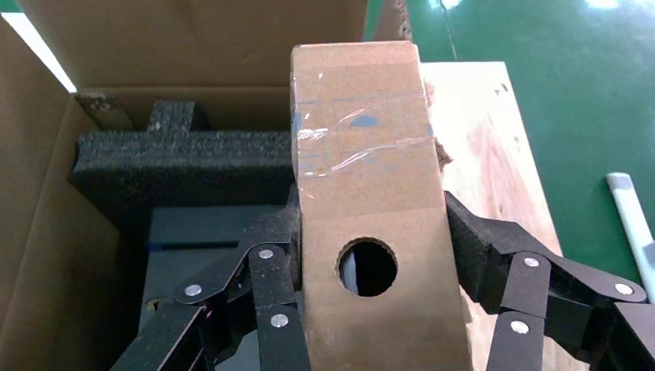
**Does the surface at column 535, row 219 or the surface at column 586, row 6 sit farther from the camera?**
the surface at column 586, row 6

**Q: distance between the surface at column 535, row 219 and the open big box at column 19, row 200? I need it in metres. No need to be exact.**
approximately 1.09 m

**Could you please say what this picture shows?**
A black two-fingered gripper is around a brown cardboard box with a hole in it, beside an open carton containing black foam, with a wooden board and a green floor in view.

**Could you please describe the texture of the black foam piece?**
The black foam has a rough, speckled texture with tiny lighter flecks.

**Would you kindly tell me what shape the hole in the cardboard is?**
Round

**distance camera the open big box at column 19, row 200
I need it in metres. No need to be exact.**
approximately 0.35 m

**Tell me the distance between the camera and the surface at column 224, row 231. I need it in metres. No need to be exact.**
approximately 0.47 m

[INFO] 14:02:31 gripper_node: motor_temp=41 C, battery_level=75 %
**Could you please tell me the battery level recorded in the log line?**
75 %

